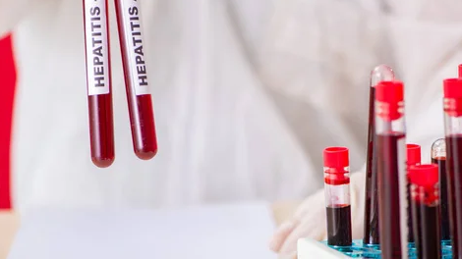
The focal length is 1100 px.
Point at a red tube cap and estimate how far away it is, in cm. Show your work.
Position in the image: (389, 100)
Edges: (389, 121), (390, 80)
Size in pixels = sqrt((390 - 389)^2 + (121 - 80)^2) = 41 px
Real size: about 2.3 cm
Depth = focal length * real size / size in pixels = 1100 * 2.3 / 41 = 61.7 cm
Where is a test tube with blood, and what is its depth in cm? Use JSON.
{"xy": [97, 57], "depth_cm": 69.8}
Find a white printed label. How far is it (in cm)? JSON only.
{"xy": [133, 20], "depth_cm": 71.1}
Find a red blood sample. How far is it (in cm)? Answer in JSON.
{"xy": [134, 50], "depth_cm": 71.3}
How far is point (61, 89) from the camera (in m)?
1.067
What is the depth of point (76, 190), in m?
1.065
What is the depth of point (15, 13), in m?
1.021
